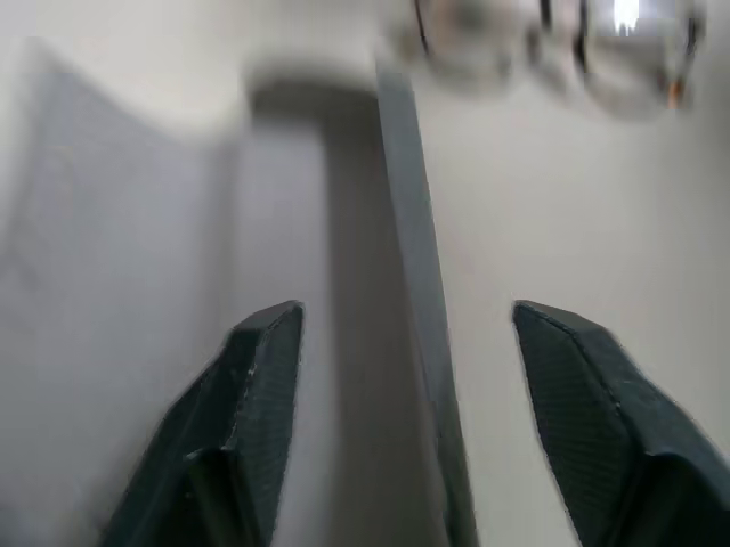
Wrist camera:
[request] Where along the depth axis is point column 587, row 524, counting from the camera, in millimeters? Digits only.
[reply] 68
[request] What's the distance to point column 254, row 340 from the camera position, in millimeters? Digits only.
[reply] 75
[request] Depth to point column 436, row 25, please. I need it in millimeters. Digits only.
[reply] 195
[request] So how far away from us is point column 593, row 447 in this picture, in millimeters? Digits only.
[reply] 67
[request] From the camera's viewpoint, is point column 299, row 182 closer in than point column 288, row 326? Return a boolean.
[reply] False
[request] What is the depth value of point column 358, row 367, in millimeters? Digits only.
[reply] 127
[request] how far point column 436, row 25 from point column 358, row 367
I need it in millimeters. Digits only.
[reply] 155
